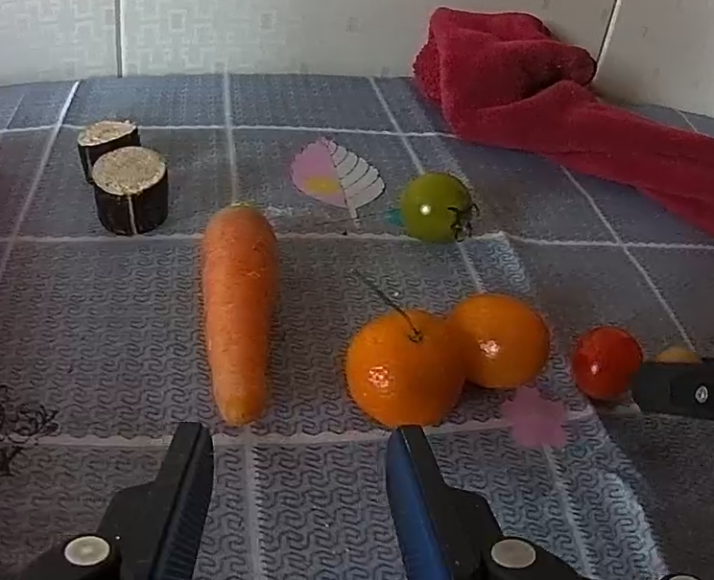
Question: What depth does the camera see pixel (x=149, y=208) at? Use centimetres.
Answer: 24cm

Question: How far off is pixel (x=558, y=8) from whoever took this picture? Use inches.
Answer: 16in

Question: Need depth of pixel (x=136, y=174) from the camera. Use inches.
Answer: 9in

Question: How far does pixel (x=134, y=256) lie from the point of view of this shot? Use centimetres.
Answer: 24cm

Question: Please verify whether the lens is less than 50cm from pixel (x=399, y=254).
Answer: yes

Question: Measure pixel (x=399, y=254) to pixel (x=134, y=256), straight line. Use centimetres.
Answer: 12cm

